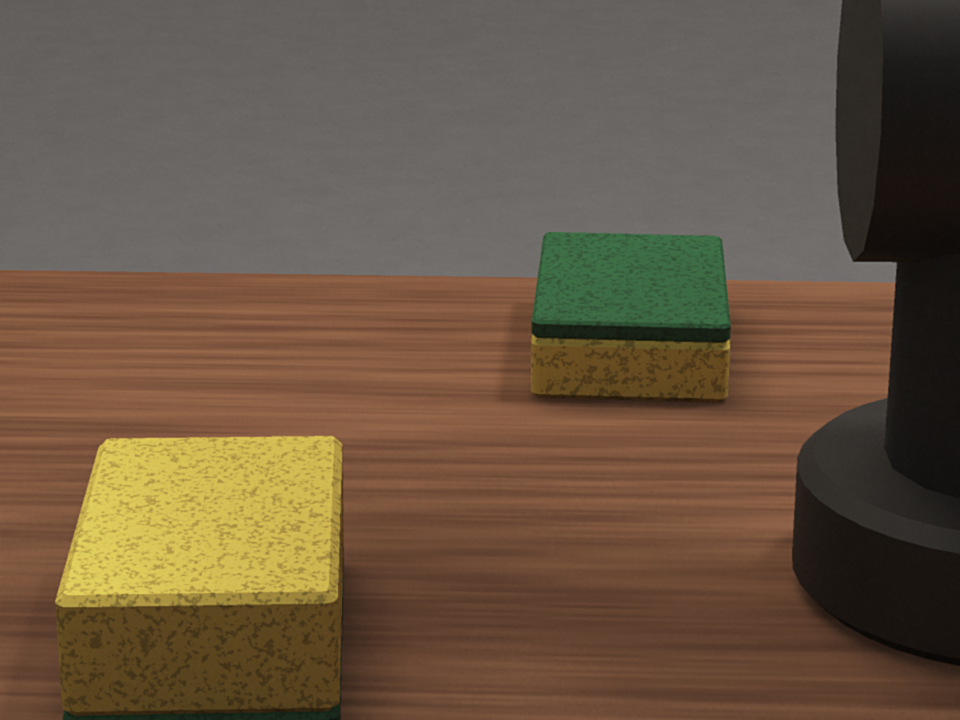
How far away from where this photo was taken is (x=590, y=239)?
2.649ft

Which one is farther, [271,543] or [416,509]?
[416,509]

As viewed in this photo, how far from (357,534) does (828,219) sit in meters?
2.696

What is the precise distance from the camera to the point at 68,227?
3.228 meters

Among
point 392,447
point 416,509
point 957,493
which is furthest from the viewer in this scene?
point 392,447

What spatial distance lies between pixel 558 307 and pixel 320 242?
2.444 meters

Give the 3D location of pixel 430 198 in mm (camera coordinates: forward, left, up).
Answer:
(3366, 70, 228)

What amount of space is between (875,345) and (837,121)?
0.191 m

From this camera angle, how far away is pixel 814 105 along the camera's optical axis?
388.1 centimetres

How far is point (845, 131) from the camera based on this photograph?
592 millimetres

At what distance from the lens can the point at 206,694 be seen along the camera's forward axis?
53.3 cm

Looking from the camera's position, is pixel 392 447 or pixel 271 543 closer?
pixel 271 543

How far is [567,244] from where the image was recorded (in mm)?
802

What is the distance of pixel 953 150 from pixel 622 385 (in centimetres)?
21.6

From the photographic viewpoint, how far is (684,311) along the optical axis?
0.738m

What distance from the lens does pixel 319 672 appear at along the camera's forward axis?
0.532 m

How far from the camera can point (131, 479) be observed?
1.922 feet

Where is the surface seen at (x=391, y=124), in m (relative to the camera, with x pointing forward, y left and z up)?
(3.754, 0.139, 0.370)

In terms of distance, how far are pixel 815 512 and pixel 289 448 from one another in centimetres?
13.3

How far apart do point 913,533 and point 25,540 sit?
0.773ft

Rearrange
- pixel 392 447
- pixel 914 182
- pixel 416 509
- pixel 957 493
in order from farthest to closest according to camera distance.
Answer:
pixel 392 447 → pixel 416 509 → pixel 957 493 → pixel 914 182

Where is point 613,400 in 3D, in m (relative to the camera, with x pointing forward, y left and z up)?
(0.738, -0.041, -0.013)
